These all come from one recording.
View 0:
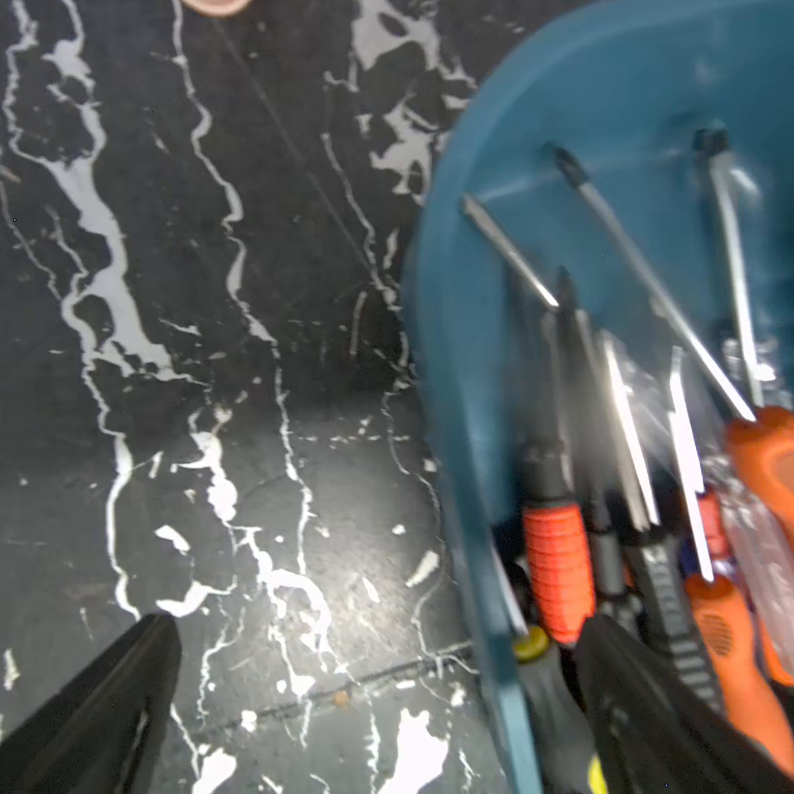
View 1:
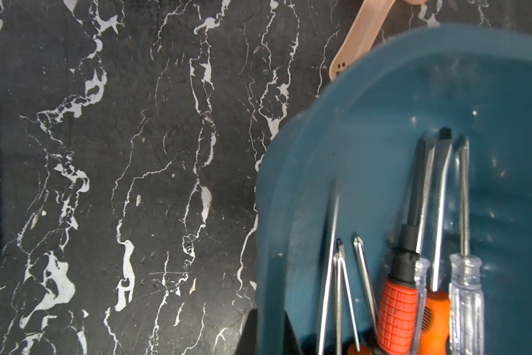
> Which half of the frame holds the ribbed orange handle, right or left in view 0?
right
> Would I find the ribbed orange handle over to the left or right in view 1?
right
